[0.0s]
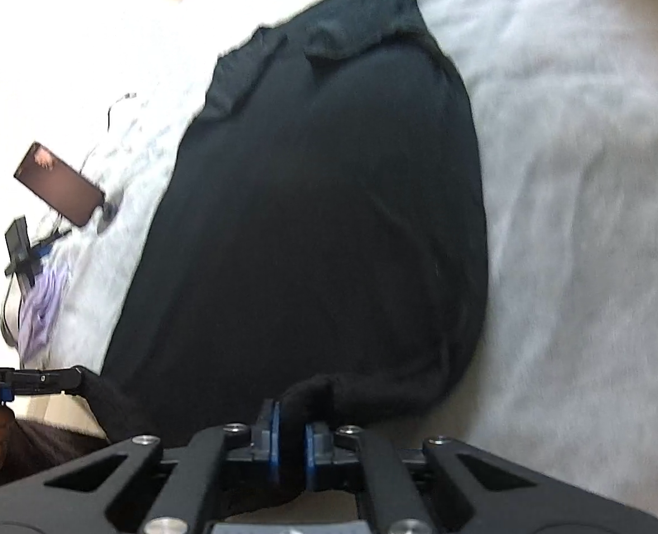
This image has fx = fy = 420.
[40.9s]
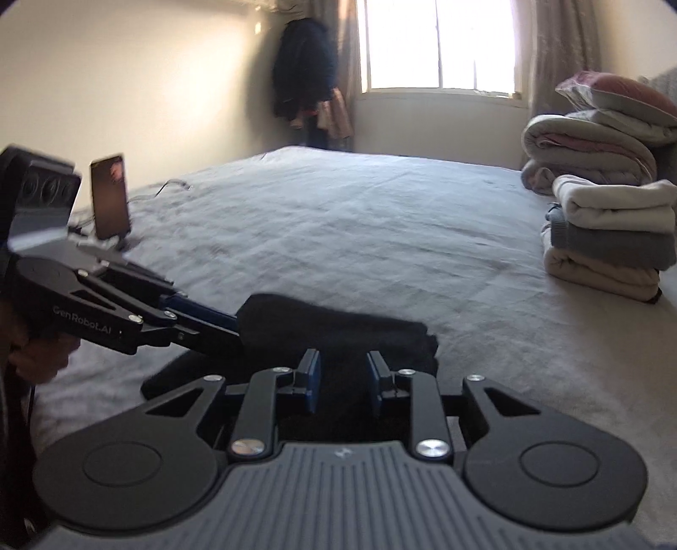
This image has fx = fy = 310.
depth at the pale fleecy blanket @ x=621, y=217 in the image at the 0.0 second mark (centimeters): 15.6
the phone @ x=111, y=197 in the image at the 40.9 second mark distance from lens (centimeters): 46.9
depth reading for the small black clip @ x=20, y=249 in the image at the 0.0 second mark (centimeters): 70.0
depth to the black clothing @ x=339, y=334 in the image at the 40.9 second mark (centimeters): 20.1
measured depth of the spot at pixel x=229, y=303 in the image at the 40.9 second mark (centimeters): 32.6
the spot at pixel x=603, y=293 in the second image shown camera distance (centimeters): 31.3
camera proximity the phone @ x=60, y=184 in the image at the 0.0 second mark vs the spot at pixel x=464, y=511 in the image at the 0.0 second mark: spot at pixel x=464, y=511 in the image at the 0.0 second mark
